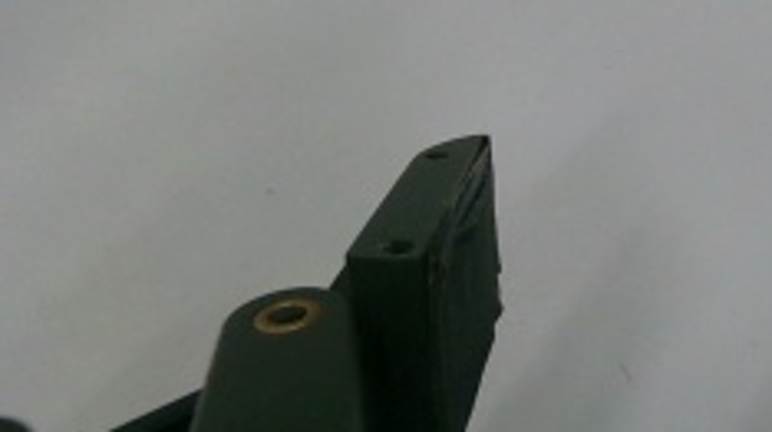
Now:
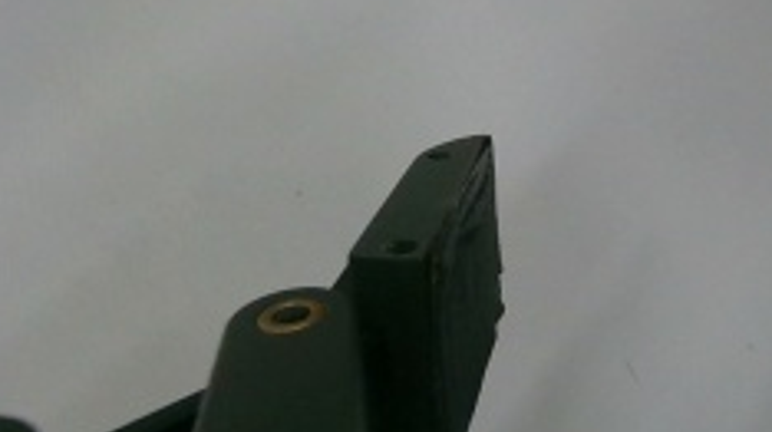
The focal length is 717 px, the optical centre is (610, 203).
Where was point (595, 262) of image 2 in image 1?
[586, 254]
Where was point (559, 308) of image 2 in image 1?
[547, 305]
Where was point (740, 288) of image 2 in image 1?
[743, 277]
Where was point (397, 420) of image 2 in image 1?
on the gripper
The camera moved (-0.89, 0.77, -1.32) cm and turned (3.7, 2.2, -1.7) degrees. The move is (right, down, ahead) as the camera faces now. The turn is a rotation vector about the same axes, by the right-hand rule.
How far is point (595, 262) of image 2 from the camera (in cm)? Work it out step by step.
Match in image 1: (586, 254)
Lens distortion: small
With the camera's turn undone = (586, 254) rotated by (-3.7, -2.2, 1.7) degrees = (556, 300)
Parallax in x = 556 - 595 = -39 px
Pixels from centre = 556 - 610 = -54 px
Depth = (focal length * move right - pixels from centre * move ahead) / parallax = (717 * (-0.89) - (-54) * (-1.32)) / (-39) = (-638.13 - 71.28) / (-39) = -709.41 / (-39) = 18.2 cm
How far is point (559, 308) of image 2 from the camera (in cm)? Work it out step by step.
Match in image 1: (547, 305)
Lens distortion: small
With the camera's turn undone = (547, 305) rotated by (-3.7, -2.2, 1.7) degrees = (515, 351)
Parallax in x = 515 - 559 = -44 px
Pixels from centre = 515 - 610 = -95 px
Depth = (focal length * move right - pixels from centre * move ahead) / parallax = (717 * (-0.89) - (-95) * (-1.32)) / (-44) = (-638.13 - 125.4) / (-44) = -763.53 / (-44) = 17.4 cm
